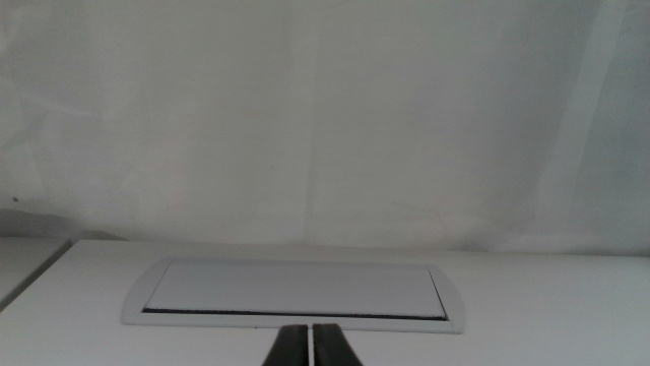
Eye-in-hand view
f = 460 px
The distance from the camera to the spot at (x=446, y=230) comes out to 58.0 cm.
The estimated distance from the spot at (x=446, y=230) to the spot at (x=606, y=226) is 20.0 cm.
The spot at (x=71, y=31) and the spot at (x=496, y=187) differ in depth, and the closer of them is the spot at (x=71, y=31).
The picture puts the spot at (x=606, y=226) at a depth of 57.9 cm.
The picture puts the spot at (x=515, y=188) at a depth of 55.6 cm.
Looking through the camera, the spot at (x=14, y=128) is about 52.8 cm away.
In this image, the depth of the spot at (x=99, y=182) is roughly 55.7 cm.
